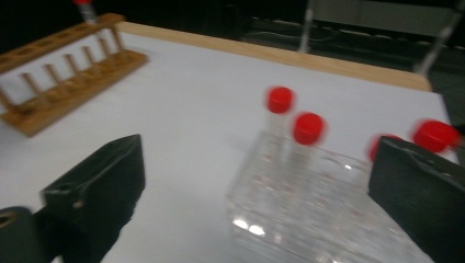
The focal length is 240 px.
Grasp planning: width of the red cap at <280, 94>? (Unit: centimetres)
Answer: 1.7 cm
